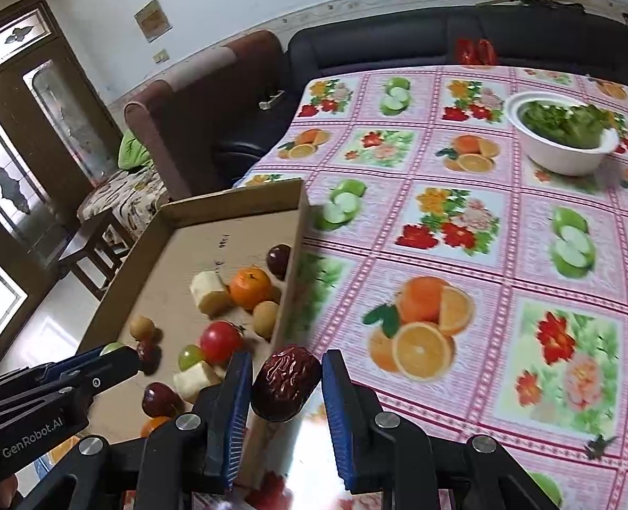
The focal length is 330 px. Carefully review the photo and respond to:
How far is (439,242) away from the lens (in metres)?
0.282

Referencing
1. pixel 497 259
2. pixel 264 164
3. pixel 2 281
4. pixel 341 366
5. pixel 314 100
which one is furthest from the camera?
pixel 2 281

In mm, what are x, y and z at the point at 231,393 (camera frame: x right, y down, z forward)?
(-24, 41, 89)

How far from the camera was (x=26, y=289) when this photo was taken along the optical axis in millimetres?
2077

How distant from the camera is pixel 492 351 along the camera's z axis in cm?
19.7

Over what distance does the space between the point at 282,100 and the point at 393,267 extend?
4.948ft

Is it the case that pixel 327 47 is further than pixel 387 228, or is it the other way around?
pixel 327 47

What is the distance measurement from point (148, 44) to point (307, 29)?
1.425 metres

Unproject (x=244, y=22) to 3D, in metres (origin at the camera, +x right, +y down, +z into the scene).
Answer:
(-0.390, -1.448, 1.620)

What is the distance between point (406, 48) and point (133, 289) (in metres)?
1.422

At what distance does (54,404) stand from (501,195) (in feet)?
1.246

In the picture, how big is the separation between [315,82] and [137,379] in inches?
21.93

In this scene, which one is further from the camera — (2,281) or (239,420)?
(2,281)

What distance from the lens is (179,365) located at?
23.8 centimetres

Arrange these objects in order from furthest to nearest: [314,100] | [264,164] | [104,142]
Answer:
[104,142] → [314,100] → [264,164]

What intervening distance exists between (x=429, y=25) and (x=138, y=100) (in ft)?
4.099

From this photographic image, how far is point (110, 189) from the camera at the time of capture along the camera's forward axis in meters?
2.075

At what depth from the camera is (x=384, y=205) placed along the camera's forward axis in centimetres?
34.0

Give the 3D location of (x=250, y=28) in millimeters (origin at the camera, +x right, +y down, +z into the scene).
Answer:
(-348, -1403, 1638)

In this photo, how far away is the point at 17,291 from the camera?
78.66 inches

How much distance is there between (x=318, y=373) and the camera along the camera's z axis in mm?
121

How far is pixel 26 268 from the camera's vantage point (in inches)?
81.23
